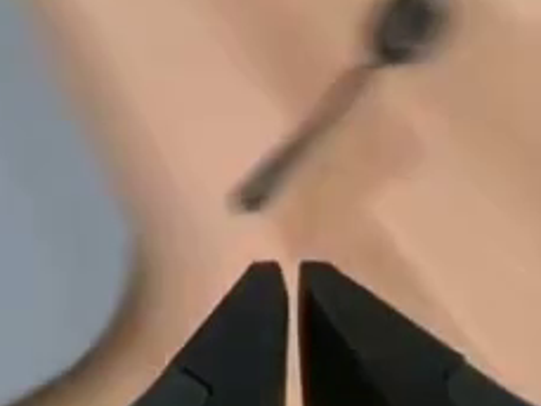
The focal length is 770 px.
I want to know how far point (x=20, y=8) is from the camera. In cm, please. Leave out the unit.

49.8

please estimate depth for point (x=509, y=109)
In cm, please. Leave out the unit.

42.1

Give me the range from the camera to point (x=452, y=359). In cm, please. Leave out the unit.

7.8

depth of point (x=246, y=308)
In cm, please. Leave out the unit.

9.0

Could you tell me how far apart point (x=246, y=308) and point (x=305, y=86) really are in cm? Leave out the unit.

36.2

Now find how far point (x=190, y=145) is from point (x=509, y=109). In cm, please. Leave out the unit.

17.6

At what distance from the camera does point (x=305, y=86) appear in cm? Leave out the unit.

44.2

